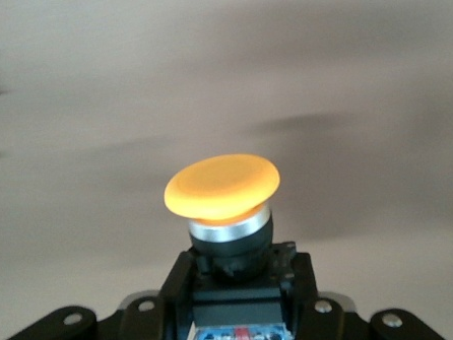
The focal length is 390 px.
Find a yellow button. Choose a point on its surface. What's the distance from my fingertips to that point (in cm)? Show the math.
Where the fingertips would meet: pixel (246, 274), depth ≈ 16.4 cm
Yellow button: pixel (216, 190), depth ≈ 12.4 cm
Forward = object depth − fingertip depth = 12.4 − 16.4 = -4.0 cm
Right of the fingertips ≈ -0.7 cm
Down from the fingertips ≈ -4.1 cm
Distance = √(forward² + right² + down²) = √((-4.0)² + (-0.7)² + (-4.1)²) = 5.8 cm
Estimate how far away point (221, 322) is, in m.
0.133
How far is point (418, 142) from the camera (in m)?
0.229
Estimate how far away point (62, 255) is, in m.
0.242
